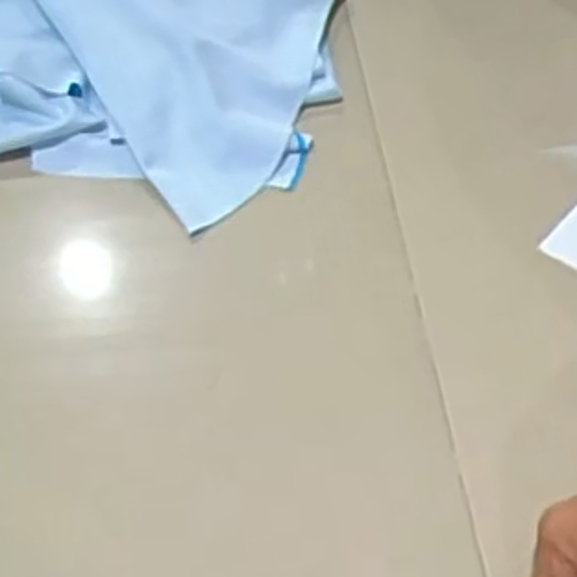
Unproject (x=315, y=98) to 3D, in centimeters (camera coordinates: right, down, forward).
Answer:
(1.7, -12.1, 65.8)

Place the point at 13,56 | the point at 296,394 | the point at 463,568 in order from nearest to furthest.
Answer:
the point at 463,568
the point at 296,394
the point at 13,56

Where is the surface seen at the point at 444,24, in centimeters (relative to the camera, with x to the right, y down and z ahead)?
(11.1, -18.8, 73.0)

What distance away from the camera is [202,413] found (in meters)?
0.54

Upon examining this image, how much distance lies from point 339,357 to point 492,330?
8.4 centimetres

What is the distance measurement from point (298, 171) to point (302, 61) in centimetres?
8.8

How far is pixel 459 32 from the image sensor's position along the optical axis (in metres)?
0.73

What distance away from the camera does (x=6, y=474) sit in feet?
1.69

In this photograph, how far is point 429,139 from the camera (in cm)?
65.9

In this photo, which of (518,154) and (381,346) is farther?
(518,154)

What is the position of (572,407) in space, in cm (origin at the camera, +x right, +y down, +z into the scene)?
(14.4, 6.0, 53.3)

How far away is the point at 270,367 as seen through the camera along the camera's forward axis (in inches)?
21.91

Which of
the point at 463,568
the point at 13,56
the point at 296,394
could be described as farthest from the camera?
the point at 13,56

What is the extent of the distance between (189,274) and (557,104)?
278 mm

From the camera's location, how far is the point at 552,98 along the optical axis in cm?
68.9

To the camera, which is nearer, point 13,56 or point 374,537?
point 374,537

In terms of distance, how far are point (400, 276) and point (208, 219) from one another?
0.12 m

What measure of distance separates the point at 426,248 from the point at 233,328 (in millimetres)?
121

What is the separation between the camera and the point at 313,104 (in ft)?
2.15

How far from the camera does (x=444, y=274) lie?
0.58 metres

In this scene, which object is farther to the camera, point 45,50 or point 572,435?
point 45,50

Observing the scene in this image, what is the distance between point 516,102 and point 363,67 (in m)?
0.10

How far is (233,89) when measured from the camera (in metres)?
0.63
